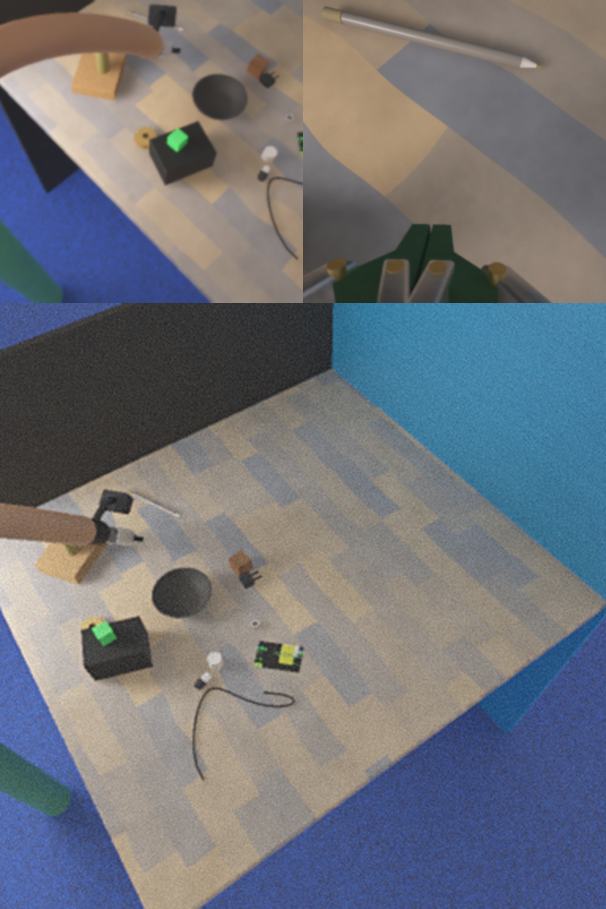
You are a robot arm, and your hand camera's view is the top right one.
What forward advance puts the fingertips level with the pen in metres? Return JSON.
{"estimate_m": 0.100}
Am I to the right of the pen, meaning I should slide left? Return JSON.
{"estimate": true}
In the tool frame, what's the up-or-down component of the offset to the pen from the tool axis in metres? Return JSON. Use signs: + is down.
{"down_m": -0.074}
